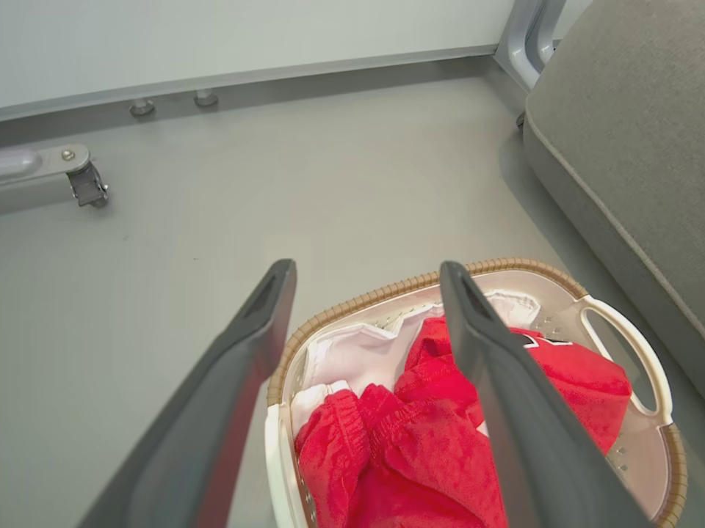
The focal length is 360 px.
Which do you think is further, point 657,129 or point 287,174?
point 287,174

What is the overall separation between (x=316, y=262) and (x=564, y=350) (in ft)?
0.92

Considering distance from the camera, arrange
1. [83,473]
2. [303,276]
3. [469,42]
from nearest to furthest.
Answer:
[83,473] → [303,276] → [469,42]

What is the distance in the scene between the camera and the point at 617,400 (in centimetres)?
26.5

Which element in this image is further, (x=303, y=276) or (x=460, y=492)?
(x=303, y=276)

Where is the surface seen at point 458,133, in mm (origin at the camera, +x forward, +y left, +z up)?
(629, -189, 232)

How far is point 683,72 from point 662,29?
0.05m

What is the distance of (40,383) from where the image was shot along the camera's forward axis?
344 mm

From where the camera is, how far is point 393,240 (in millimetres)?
494

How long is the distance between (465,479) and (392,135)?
52.1cm

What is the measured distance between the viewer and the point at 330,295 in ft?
1.42

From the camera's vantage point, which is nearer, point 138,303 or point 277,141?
point 138,303

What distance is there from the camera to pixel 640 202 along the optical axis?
1.263 feet

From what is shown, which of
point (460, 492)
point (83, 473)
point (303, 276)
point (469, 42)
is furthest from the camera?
point (469, 42)

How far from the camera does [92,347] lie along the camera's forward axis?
365 mm

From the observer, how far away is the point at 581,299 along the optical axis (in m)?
0.32

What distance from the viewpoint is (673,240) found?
0.36 m

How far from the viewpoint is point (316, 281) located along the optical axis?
0.44 metres

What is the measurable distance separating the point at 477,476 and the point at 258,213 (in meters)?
0.38

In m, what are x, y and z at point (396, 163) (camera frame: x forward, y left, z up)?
(0.570, -0.072, 0.161)

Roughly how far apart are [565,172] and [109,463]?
611 mm

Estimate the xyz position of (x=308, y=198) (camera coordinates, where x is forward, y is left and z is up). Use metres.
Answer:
(0.501, 0.060, 0.091)

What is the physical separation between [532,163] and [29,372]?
67.9 centimetres
